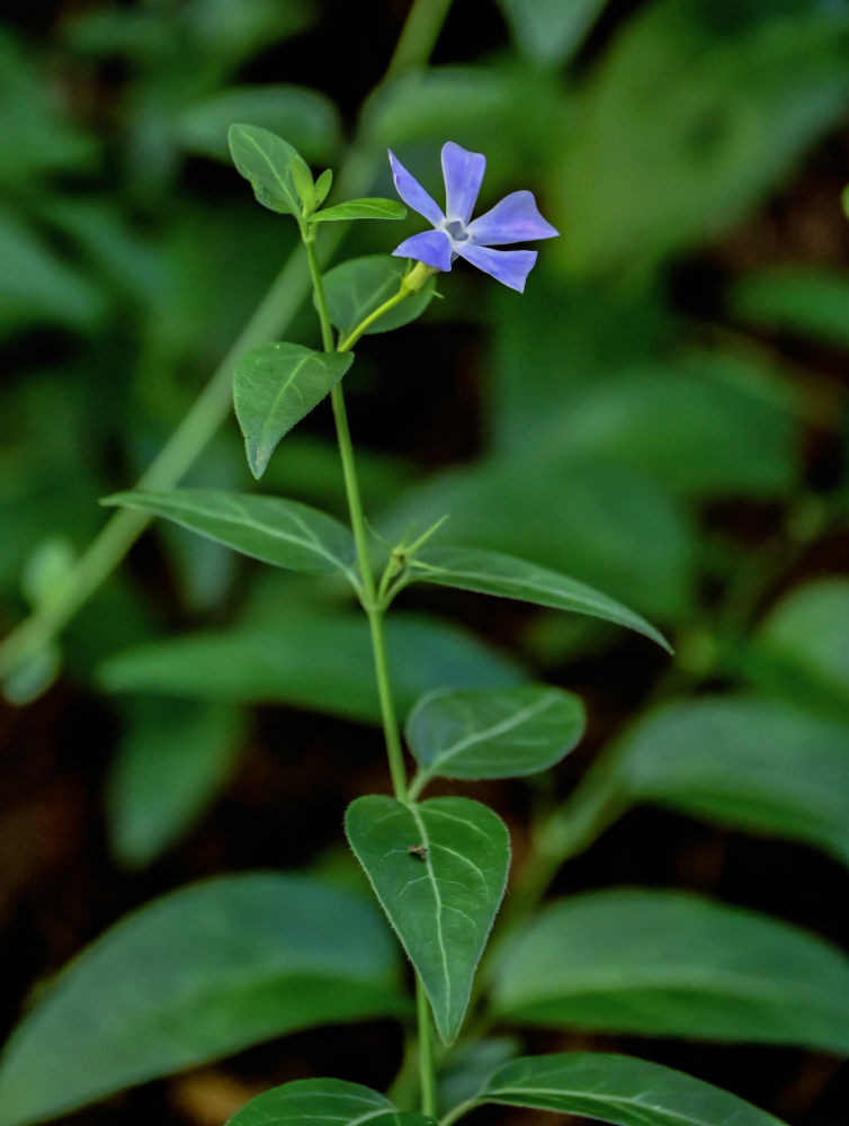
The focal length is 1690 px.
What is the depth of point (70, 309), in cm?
65.5
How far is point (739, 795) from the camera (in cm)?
48.2
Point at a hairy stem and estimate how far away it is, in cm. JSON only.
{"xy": [426, 1052], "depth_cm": 33.3}
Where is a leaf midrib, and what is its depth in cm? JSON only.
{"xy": [491, 731], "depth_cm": 36.8}
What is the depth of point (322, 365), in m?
0.304
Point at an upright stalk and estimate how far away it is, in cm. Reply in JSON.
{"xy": [378, 663], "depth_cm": 33.3}
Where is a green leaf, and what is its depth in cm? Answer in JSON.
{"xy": [312, 662], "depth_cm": 49.3}
